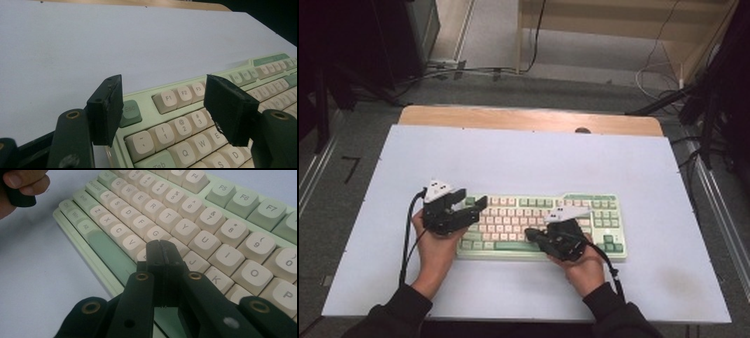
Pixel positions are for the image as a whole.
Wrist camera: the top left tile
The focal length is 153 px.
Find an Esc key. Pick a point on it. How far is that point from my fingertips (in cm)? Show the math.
Where the fingertips would meet: pixel (162, 86), depth ≈ 11.2 cm
Esc key: pixel (130, 111), depth ≈ 11.8 cm
Forward = object depth - fingertip depth = 11.8 - 11.2 = 0.6 cm
Right of the fingertips ≈ -2.4 cm
Down from the fingertips ≈ 1.9 cm
Distance = √(forward² + right² + down²) = √(0.6² + (-2.4)² + 1.9²) = 3.1 cm
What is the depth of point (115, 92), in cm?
8.3
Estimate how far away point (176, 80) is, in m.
0.213
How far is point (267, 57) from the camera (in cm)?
26.1
